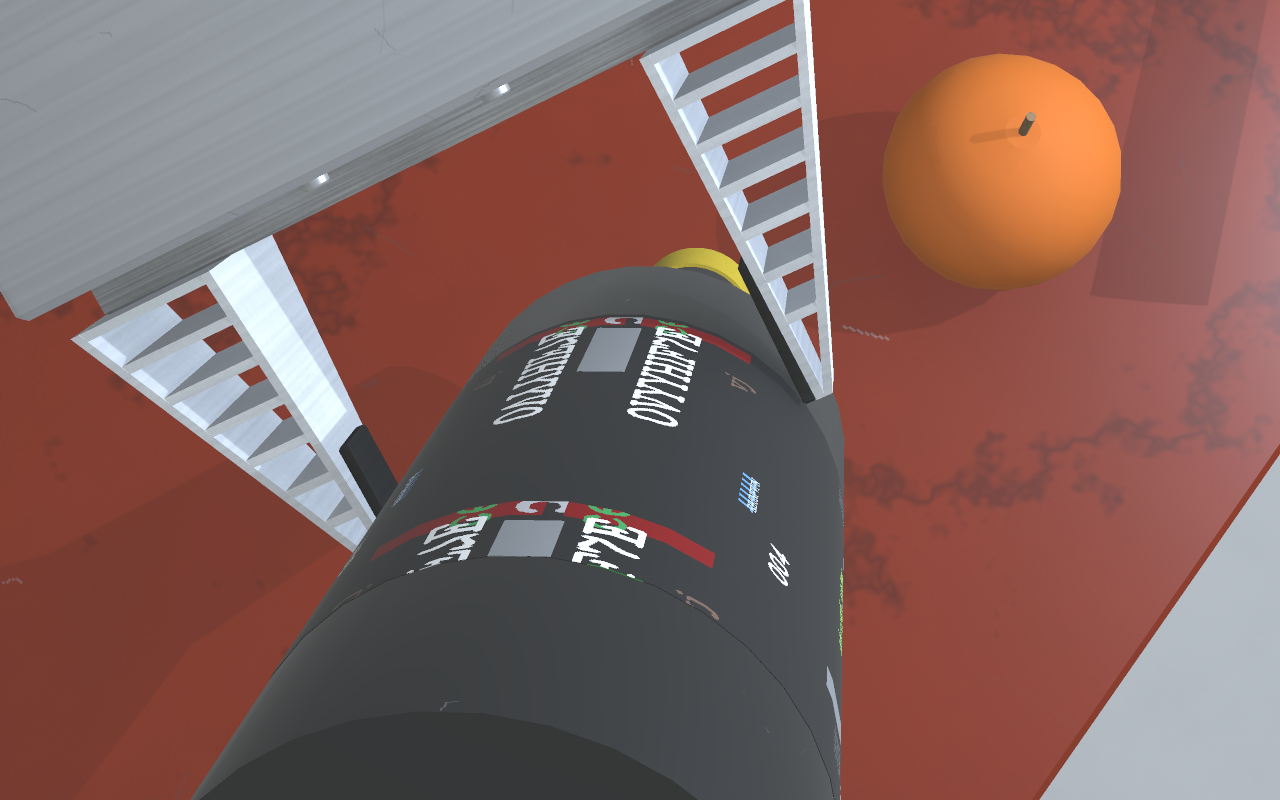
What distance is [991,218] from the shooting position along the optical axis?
0.496m

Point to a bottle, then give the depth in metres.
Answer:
[585, 576], 0.219 metres

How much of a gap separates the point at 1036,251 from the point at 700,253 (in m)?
0.096

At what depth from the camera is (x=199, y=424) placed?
32.9 cm

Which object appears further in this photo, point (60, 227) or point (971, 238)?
point (971, 238)

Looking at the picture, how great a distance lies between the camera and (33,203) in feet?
1.019

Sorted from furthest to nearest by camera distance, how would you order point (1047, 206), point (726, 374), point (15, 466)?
point (15, 466) > point (1047, 206) > point (726, 374)

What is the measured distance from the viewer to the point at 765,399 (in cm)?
31.0

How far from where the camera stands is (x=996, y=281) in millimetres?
513

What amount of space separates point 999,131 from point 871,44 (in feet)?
0.273

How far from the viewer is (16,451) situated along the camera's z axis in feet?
1.745

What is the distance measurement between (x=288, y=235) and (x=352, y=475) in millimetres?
227

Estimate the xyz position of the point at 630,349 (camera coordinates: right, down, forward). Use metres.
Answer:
(-0.002, -0.008, 0.306)

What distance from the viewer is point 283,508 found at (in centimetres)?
52.9

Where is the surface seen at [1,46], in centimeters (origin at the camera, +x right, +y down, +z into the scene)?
(-10.3, -5.7, 30.3)

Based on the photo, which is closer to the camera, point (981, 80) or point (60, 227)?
point (60, 227)

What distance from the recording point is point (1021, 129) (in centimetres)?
49.1

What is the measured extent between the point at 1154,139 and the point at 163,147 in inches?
13.52
